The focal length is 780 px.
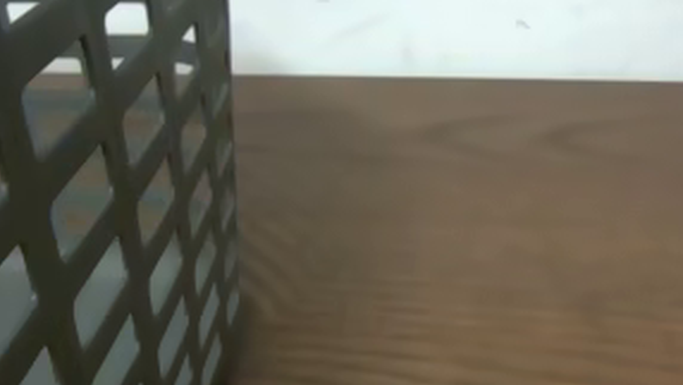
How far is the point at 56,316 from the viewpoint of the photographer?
6.18 inches

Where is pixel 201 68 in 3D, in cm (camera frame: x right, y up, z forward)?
(-4.1, 3.7, 24.1)

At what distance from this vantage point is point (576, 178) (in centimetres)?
46.0

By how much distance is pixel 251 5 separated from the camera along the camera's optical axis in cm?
59.5

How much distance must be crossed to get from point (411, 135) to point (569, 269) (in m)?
0.168

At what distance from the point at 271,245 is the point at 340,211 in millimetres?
47

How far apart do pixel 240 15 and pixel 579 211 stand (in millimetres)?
306

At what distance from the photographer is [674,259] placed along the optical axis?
0.387 metres

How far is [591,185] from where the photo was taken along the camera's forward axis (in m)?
0.451

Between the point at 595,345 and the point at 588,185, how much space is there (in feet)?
0.456

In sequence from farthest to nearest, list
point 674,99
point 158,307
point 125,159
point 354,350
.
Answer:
point 674,99 → point 354,350 → point 158,307 → point 125,159

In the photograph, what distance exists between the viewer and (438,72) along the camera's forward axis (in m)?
0.597

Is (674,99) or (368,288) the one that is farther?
(674,99)

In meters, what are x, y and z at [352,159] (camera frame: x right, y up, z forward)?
(0.008, 0.021, 0.497)

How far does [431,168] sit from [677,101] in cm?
20.4

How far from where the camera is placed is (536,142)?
0.501 meters

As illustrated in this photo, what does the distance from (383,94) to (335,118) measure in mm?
51

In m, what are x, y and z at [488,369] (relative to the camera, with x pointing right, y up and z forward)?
(0.064, -0.077, 0.331)

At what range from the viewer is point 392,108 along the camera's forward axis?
0.556 meters

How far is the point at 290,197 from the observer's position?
461 millimetres

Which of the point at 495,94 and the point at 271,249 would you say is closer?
the point at 271,249

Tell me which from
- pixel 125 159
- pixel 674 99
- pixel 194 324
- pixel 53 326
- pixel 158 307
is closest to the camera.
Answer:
pixel 53 326

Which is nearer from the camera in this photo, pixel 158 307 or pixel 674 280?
pixel 158 307
